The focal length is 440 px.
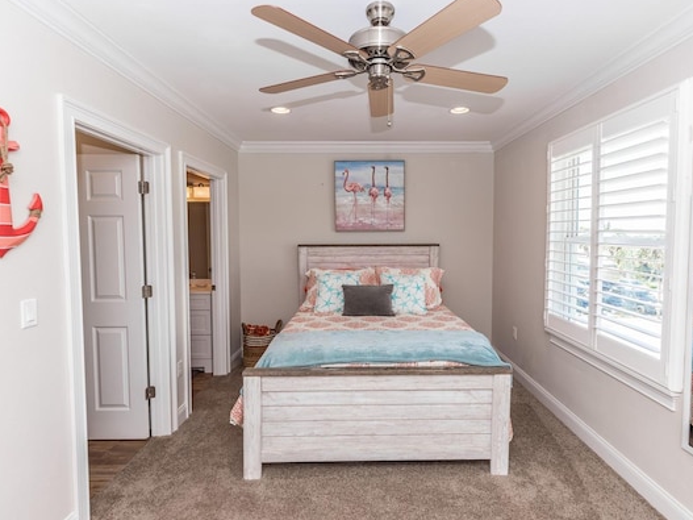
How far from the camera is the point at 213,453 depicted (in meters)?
2.86

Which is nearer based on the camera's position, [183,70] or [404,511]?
[404,511]

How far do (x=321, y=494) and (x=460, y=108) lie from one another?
2.81m

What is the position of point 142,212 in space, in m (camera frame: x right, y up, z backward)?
(-1.35, 0.32, -2.95)

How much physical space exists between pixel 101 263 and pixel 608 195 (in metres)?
3.23

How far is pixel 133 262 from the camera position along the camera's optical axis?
9.72 ft

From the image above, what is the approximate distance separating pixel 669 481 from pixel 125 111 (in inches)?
136

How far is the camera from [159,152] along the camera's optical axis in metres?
2.90

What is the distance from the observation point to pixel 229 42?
2.23 metres

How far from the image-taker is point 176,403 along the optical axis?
3211mm

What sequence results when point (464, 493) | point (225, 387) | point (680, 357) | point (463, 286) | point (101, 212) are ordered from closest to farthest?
1. point (680, 357)
2. point (464, 493)
3. point (101, 212)
4. point (225, 387)
5. point (463, 286)

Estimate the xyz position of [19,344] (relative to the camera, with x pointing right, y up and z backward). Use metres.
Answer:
(-1.28, -0.33, -1.78)

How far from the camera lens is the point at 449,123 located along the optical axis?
378 centimetres

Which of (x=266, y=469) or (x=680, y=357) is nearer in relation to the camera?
(x=680, y=357)

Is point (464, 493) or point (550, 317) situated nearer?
point (464, 493)

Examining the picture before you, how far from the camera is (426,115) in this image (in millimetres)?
3546

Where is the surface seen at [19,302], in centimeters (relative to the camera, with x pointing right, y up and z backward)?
(-128, -16, -177)

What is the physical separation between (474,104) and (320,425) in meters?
2.51

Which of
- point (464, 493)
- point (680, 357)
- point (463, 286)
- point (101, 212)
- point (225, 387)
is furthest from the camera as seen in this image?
point (463, 286)

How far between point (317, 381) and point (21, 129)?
1795 millimetres

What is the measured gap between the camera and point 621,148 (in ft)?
7.77

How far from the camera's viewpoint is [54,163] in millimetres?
1951

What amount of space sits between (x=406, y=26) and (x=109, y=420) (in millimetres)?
3112
